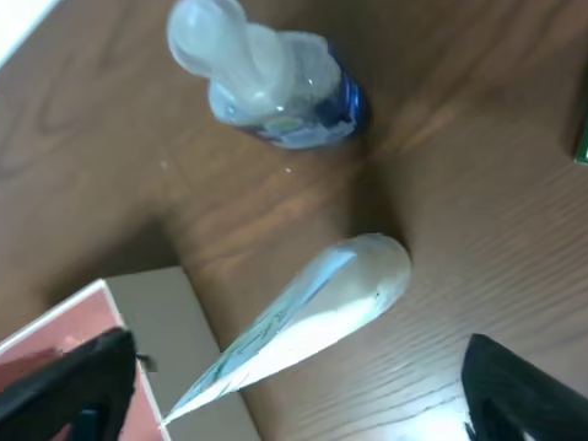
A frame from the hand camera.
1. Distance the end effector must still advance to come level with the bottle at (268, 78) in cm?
13.0cm or so.
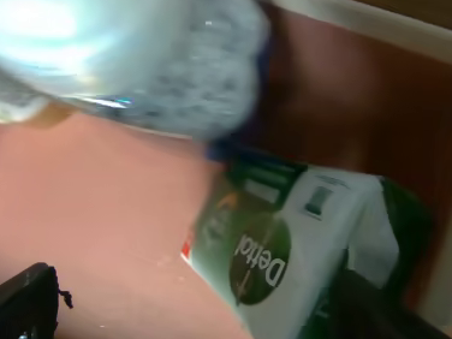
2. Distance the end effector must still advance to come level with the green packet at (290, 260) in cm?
1.0cm or so.
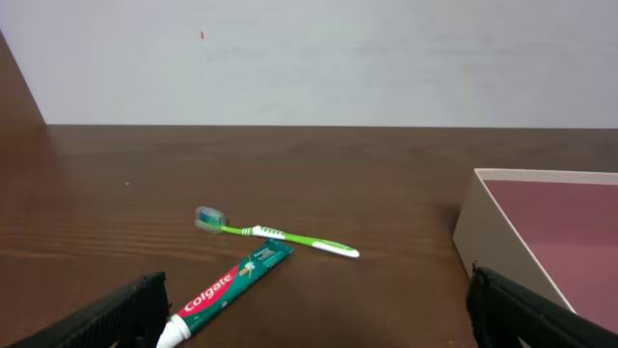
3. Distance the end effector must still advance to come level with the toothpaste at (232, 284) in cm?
13.6cm or so.
